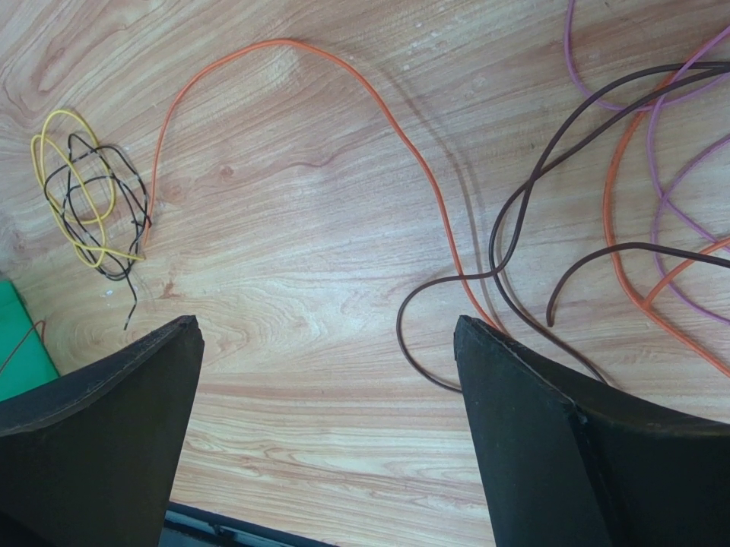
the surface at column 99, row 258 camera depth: 35 centimeters
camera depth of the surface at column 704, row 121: 15 centimeters
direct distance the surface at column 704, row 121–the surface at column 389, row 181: 11 centimeters
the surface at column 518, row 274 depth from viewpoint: 20 centimeters
